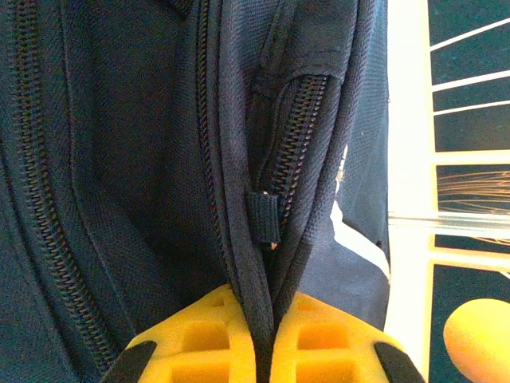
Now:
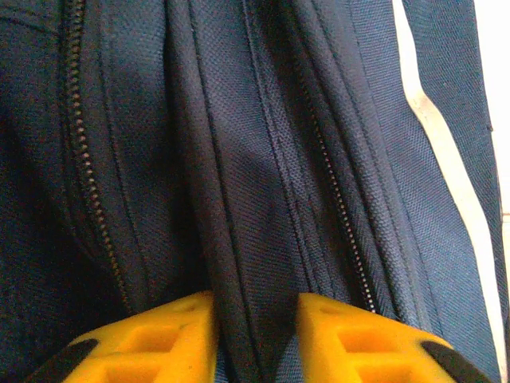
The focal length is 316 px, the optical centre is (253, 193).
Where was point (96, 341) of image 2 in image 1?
on the gripper
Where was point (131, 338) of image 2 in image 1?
on the gripper
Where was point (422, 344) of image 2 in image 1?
on the gripper
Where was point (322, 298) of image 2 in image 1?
on the gripper
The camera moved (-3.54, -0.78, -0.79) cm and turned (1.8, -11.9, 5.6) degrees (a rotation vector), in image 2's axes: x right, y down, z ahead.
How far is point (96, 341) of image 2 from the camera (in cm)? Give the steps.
Match in image 1: it moves with the camera, so can't triangulate
Depth by eye ≈ 6.4 cm
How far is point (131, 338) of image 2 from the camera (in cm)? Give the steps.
Match in image 1: it moves with the camera, so can't triangulate
Depth by eye ≈ 6.7 cm
